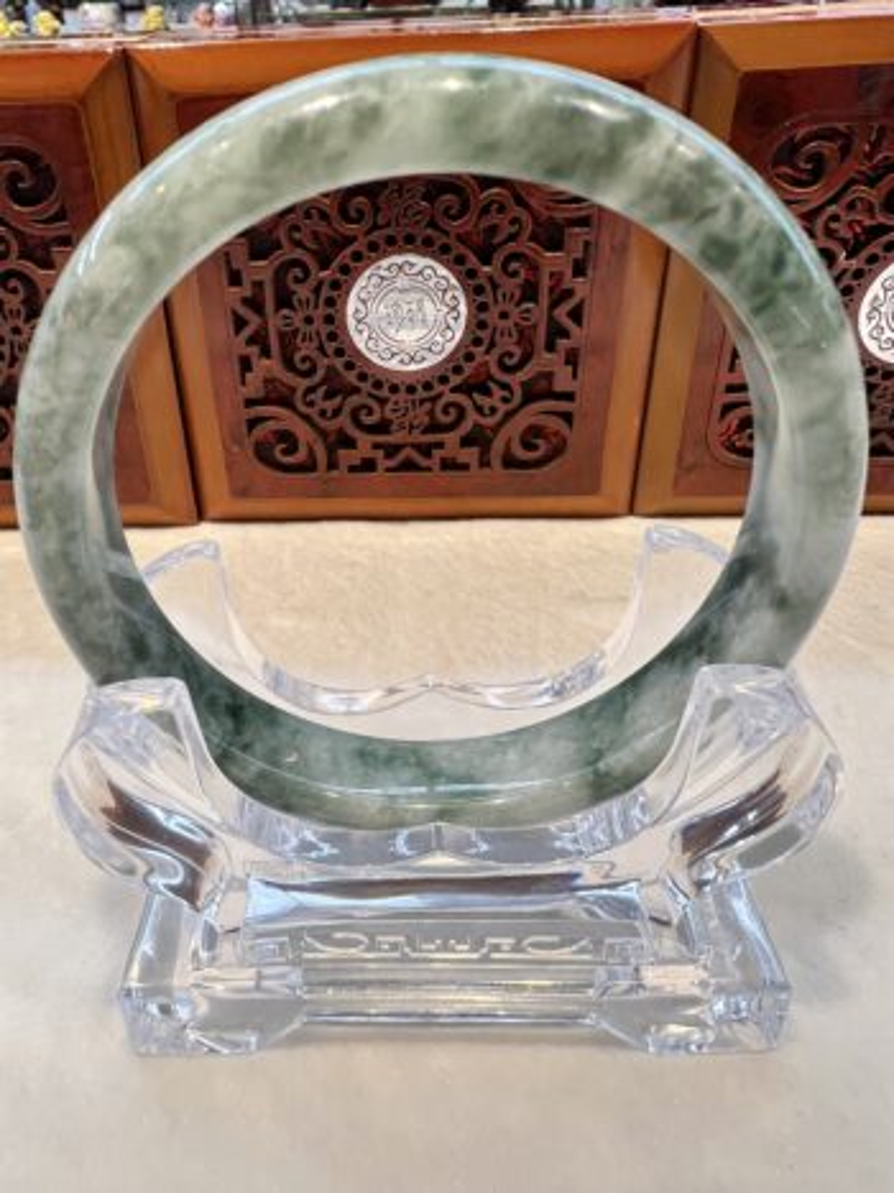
quick q: the green and white jade bangle located at (445,141) farther from cam than the clear acrylic display stand located at (455,887)? -> No.
Find the depth of the spot at (123,106). -> 19.6 cm.
Depth reading at the spot at (683,226)? -> 14.1 cm.
Find the real distance, not the image one, between the green and white jade bangle located at (445,141) and the clear acrylic display stand located at (455,887). -> 6.7 cm.
Check whether the distance from the camera to the spot at (213,481) is below 30 cm. -> Yes.
Find the depth of the spot at (412,213). -> 20.4 cm.
